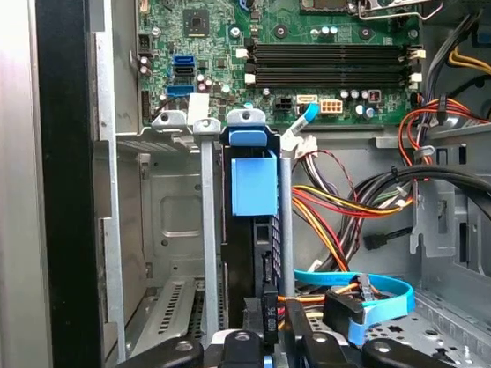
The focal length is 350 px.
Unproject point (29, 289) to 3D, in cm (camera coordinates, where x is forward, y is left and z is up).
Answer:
(30.7, 19.1, -9.3)

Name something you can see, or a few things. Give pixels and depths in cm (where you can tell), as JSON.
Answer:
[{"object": "light-blue carrier rail", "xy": [254, 185], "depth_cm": 15.8}, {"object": "flat blue data cable", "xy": [394, 309]}, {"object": "disk", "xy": [251, 256], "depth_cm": 16.3}]

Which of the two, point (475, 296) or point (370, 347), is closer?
point (370, 347)

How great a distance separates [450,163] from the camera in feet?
0.905

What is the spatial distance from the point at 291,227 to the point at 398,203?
130 millimetres

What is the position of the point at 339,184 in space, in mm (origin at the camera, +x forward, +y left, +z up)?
(316, -86, 0)

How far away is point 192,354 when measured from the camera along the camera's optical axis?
0.100m

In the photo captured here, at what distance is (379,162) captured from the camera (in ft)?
1.043

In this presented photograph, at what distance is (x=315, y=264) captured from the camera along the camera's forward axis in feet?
0.826

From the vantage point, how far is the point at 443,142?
0.276 metres

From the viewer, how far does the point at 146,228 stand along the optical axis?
0.306 m

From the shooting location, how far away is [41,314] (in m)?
0.309

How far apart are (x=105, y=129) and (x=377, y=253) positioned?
10.64 inches

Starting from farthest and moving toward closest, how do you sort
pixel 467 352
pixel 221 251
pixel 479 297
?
1. pixel 479 297
2. pixel 467 352
3. pixel 221 251

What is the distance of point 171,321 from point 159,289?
93 mm

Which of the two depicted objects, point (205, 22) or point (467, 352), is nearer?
point (467, 352)

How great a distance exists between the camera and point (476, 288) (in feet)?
0.814

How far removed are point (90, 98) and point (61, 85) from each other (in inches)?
0.44
